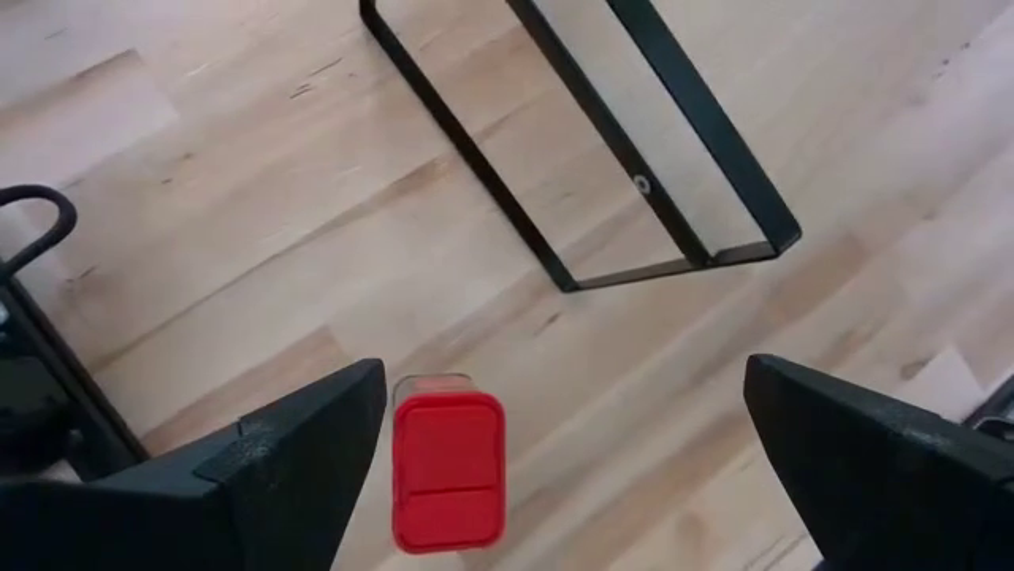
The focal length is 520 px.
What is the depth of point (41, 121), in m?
0.260
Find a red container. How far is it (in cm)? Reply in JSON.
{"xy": [449, 473], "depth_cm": 21.4}
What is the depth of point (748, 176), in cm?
13.6
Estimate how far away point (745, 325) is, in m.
0.342
